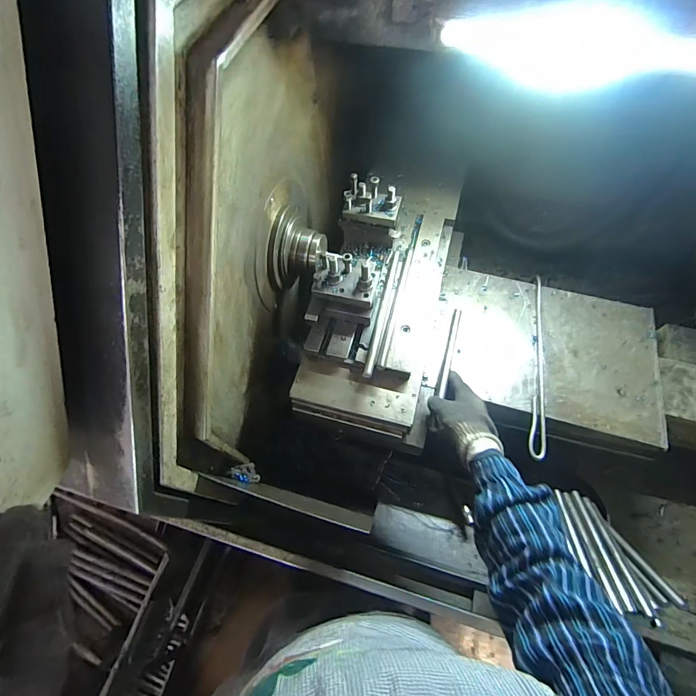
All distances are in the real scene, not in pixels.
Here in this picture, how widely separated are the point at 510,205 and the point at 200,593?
1.454 metres

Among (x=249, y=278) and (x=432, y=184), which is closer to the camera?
(x=249, y=278)

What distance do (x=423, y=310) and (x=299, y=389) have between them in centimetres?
25.6

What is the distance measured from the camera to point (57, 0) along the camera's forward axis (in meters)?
0.236

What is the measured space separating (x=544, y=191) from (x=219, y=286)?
2.998ft

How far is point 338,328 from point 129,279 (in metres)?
0.363

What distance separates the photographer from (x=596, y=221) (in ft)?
3.093

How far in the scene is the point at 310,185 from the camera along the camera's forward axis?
714mm

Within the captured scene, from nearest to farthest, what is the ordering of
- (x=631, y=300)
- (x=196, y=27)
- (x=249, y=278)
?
(x=196, y=27), (x=249, y=278), (x=631, y=300)

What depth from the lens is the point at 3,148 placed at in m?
0.242

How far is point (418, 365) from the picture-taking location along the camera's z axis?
1.985ft

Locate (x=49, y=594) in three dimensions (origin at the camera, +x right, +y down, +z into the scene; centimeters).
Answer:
(-18.9, 15.6, 23.1)

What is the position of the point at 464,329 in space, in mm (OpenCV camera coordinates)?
(226, -37, 710)

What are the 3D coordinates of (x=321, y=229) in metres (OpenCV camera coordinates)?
(-0.061, -0.268, 0.824)

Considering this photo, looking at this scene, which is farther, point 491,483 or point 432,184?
point 432,184

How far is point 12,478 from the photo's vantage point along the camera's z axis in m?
0.300

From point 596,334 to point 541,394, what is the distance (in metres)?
0.196

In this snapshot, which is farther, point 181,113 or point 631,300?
point 631,300

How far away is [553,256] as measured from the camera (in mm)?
1043

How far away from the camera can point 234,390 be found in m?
0.582

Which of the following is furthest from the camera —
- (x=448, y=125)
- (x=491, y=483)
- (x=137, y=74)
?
(x=448, y=125)

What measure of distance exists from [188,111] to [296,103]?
0.287 metres

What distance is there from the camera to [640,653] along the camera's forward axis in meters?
0.286
